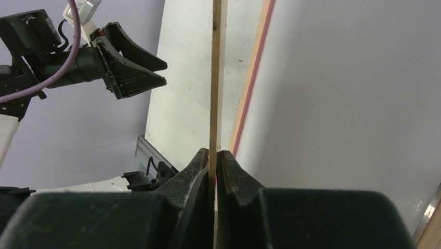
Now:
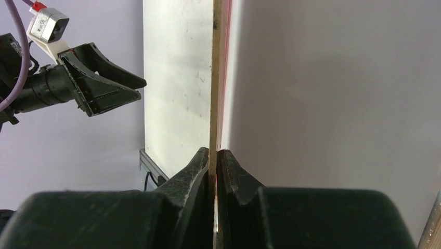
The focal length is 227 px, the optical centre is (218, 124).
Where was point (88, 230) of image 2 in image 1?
on the gripper
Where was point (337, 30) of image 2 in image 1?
[370, 43]
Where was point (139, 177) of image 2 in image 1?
[133, 163]
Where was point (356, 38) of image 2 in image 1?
[386, 51]
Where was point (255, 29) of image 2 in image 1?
[291, 34]
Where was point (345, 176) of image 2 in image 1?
[362, 162]
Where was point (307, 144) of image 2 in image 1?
[330, 135]
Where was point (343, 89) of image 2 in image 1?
[369, 91]
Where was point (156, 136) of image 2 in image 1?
[161, 123]
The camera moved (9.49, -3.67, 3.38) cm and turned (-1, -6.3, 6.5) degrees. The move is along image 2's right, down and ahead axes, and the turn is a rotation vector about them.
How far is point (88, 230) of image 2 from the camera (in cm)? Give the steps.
Same point in image 1: it moves with the camera, so can't triangulate
Depth ~ 3.0 cm
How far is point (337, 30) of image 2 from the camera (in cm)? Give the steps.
Same point in image 1: (370, 43)
Lens distortion: small
With the camera's turn undone = (370, 43) rotated by (1, 6.3, -6.5) degrees = (399, 12)
Parallax in x = 399 - 337 = 62 px
Pixels from centre = 399 - 218 = 181 px
Depth = (focal length * move right - pixels from centre * move ahead) / parallax = (227 * 9.49 - 181 * 3.38) / 62 = (2154.23 - 611.78) / 62 = 1542.45 / 62 = 24.9 cm
